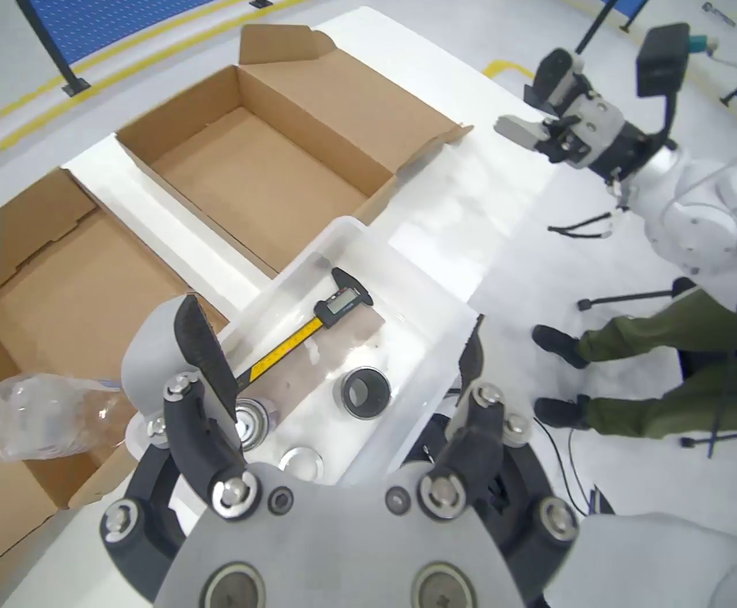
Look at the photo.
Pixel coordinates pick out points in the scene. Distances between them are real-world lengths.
Query: Judging from the image, how far is the spot at pixel 364,105 from the spot at pixel 414,474? Tell me briefly.
Result: About 54.8 centimetres.
Query: Farther one, the spot at pixel 384,326 or the spot at pixel 429,223? Tell me briefly.
Result: the spot at pixel 429,223
Query: Taking depth into account, what's the distance between the spot at pixel 429,223 and the spot at pixel 94,48? Answer in a sentence.
Result: My estimate is 238.4 centimetres.
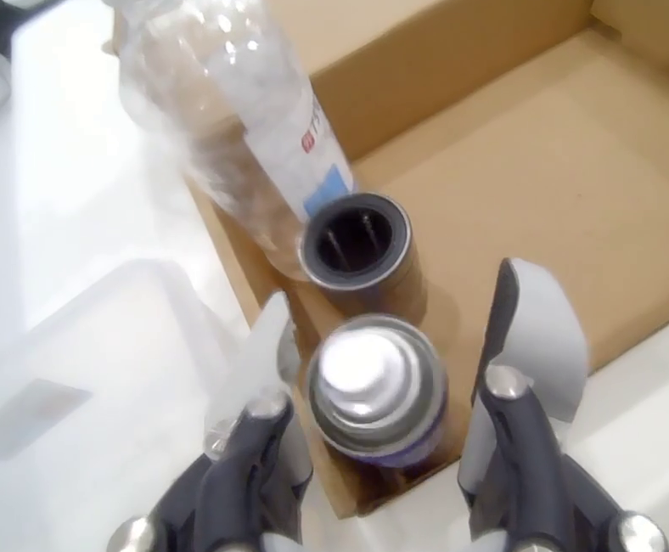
Query: Judging from the image, how far is the spot at pixel 537,191 from the spot at pixel 543,449? Tell me briefly.
Result: About 20.9 centimetres.
Query: Farther one, the spot at pixel 441,53 or the spot at pixel 543,449? Tell me briefly.
Result: the spot at pixel 441,53
Query: Taking depth into account, what's the distance between the spot at pixel 166,141 and the spot at pixel 143,335? Answer in a sentence.
Result: My estimate is 16.1 centimetres.
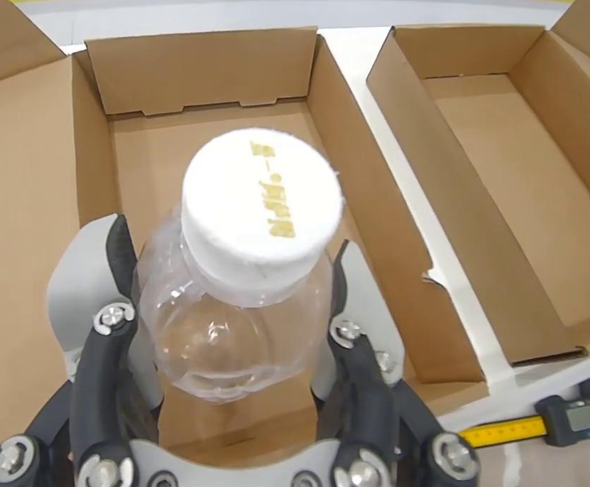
Query: Judging from the image, how far is the spot at pixel 321,452 from the spot at pixel 1,465? Tell me briefly.
Result: About 6.6 centimetres.
Query: Farther one, the spot at pixel 575,38 or the spot at pixel 106,460? Tell me briefly.
Result: the spot at pixel 575,38
Query: Taking depth into account, what's the distance between the spot at pixel 575,38 and the spot at pixel 47,325? Answer in a sentence.
Result: My estimate is 62.7 centimetres.
